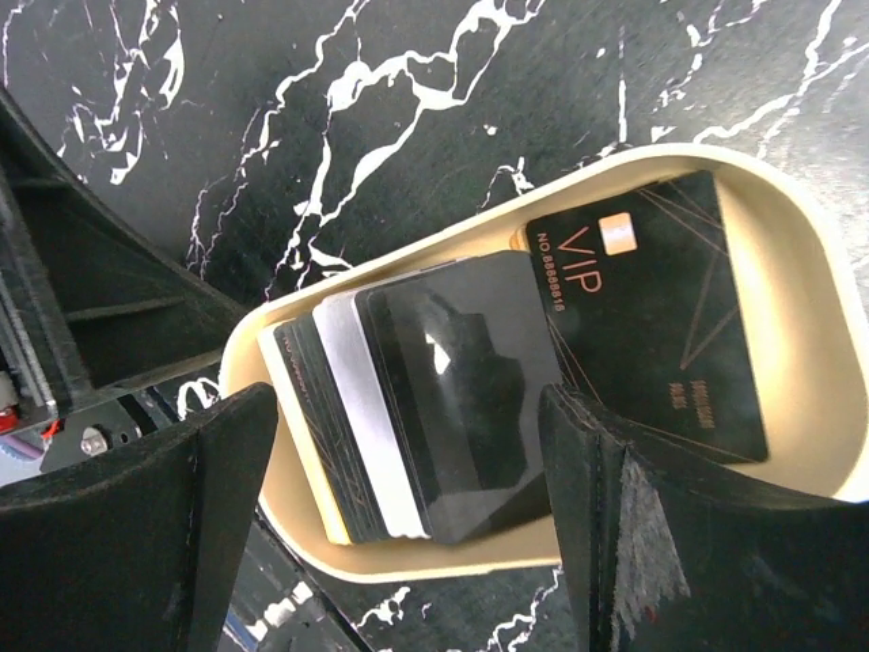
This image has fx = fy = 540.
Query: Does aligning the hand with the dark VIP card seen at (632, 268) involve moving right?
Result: Yes
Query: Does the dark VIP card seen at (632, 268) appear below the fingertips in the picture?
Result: No
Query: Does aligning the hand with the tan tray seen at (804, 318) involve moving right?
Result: Yes
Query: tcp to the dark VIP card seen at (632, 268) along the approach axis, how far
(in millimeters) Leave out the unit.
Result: 30
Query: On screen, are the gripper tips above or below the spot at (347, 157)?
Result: Below
